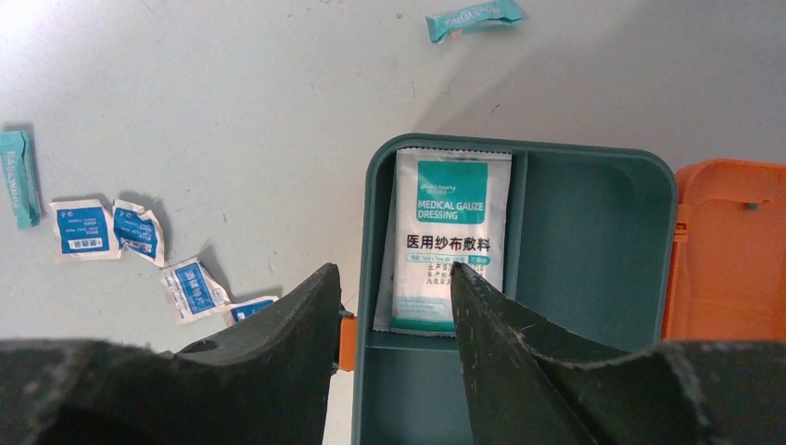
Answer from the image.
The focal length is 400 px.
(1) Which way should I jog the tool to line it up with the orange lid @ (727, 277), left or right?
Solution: right
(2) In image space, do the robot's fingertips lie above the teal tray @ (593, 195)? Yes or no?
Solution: no
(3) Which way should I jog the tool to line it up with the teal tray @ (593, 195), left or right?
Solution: right
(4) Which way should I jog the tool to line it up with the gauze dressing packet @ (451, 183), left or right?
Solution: right
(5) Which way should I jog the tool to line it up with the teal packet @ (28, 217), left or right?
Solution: left
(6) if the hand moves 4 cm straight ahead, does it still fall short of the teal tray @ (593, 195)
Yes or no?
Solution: yes
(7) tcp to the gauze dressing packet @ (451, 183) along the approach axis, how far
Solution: approximately 6.5 cm
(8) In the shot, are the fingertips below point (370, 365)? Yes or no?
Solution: no
